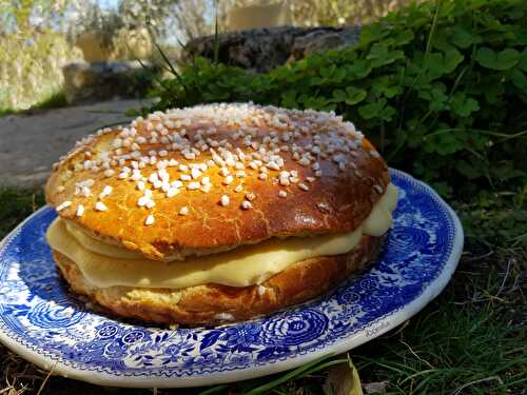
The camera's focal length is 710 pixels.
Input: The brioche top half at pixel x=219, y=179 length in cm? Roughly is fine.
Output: 21 centimetres
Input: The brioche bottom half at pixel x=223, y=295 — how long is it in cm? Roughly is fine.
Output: 18 centimetres
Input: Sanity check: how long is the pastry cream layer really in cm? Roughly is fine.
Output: 20 centimetres
